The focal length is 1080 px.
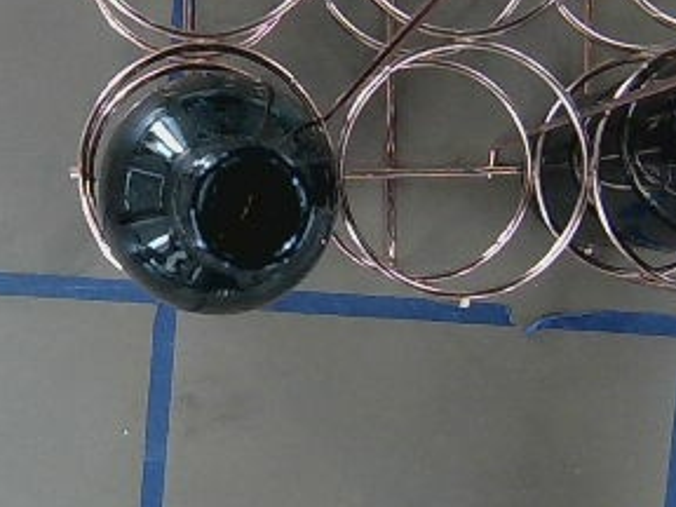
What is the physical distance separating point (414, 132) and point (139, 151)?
0.20 metres

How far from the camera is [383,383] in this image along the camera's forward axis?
490 mm

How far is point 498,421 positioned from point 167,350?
0.15 m

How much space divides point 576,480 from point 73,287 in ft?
0.79

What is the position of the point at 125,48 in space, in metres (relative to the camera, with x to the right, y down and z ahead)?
(-0.091, -0.089, 0.461)

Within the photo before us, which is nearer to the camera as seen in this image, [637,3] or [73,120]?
[73,120]

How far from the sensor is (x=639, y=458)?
511 millimetres

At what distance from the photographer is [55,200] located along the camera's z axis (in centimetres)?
46.1

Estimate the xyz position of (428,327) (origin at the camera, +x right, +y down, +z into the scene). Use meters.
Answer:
(0.040, 0.033, 0.491)

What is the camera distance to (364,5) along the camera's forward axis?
477 millimetres

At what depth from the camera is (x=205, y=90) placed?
317mm

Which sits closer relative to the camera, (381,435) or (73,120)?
(73,120)

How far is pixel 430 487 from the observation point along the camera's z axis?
0.50m

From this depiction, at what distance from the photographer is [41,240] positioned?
461 mm

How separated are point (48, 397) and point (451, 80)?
225mm

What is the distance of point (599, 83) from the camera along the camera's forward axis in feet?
1.59

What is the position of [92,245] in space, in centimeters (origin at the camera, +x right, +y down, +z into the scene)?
(-10.7, -0.4, 46.5)

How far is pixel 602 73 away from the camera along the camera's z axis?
0.48 metres

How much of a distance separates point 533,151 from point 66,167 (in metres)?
0.19

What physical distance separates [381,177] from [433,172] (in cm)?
2.2
